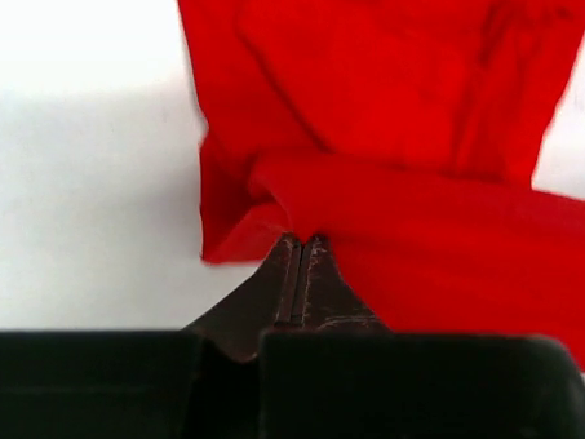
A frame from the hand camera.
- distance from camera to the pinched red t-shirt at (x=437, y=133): 310mm
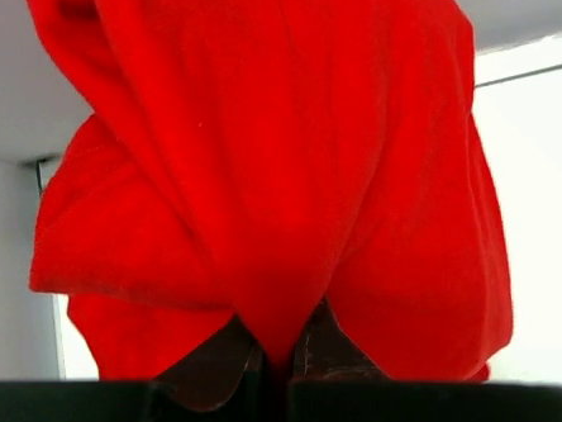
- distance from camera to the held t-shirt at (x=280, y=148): 145mm
